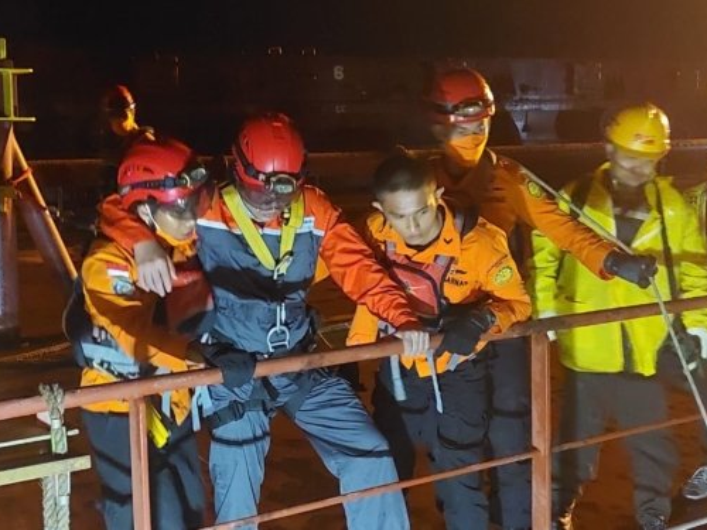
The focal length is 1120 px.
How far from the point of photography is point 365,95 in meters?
17.8

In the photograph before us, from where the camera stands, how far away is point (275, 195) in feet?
11.2

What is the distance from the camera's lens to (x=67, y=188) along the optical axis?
9.07m

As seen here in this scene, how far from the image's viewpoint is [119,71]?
15727mm

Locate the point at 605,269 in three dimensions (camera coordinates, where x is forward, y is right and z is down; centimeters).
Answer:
(397, 89, 2)

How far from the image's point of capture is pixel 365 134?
17623 millimetres

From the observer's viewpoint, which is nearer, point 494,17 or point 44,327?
point 44,327

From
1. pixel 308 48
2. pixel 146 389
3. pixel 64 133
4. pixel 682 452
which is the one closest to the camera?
pixel 146 389

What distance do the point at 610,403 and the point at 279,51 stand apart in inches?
553

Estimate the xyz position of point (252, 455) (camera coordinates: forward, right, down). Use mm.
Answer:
(3615, -328, 620)

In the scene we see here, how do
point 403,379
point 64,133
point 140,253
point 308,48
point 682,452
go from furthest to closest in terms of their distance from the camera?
point 308,48, point 64,133, point 682,452, point 403,379, point 140,253

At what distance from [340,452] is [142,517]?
825 mm

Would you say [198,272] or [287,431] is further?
[287,431]

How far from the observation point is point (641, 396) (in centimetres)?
439

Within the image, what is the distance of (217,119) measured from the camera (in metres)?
16.6

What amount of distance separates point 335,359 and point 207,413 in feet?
2.23

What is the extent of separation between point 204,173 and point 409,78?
14.8m

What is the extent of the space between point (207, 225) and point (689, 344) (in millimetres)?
2022

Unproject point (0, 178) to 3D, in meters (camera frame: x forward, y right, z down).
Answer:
(6.96, -2.22, -0.54)

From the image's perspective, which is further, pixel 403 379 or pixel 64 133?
pixel 64 133

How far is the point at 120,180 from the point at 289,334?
28.9 inches

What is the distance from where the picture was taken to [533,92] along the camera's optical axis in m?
19.2

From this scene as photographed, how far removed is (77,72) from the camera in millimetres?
15747
